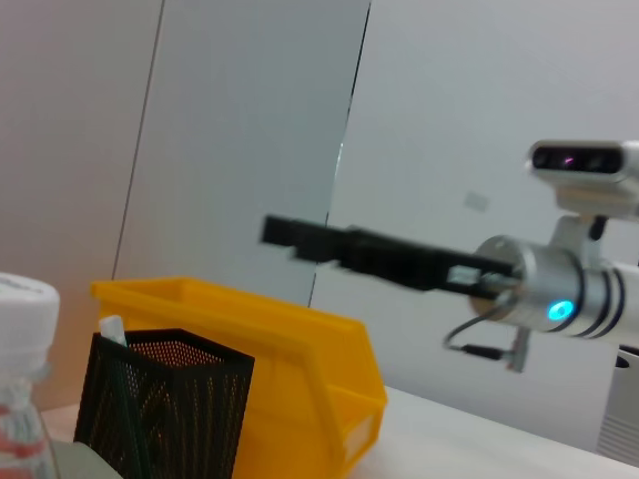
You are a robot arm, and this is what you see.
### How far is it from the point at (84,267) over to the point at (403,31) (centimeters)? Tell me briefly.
Best guess: 57.8 centimetres.

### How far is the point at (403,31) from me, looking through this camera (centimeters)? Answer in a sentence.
I'd say 94.3 centimetres.

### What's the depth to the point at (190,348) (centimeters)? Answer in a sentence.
The camera is 45.4 centimetres from the point at (190,348).

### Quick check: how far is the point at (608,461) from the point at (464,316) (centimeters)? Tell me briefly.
Best guess: 24.2 centimetres.

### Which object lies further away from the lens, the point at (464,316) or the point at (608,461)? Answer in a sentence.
That's the point at (464,316).

